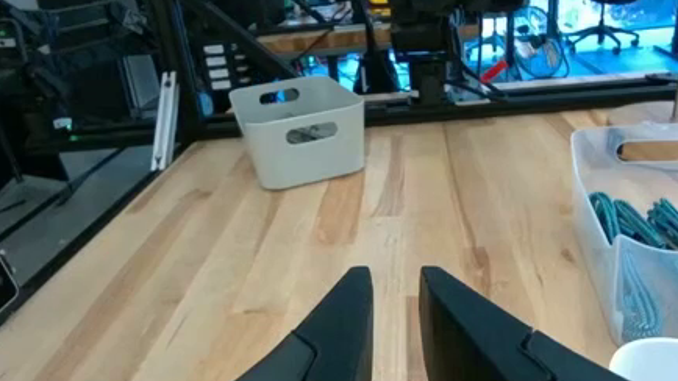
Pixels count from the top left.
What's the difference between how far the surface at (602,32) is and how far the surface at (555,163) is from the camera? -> 3.76 m
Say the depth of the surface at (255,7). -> 1.92 m
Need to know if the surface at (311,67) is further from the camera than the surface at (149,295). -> yes
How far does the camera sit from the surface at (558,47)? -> 4.09 m
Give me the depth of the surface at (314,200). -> 0.54 m
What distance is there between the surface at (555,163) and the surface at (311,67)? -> 1.42 m
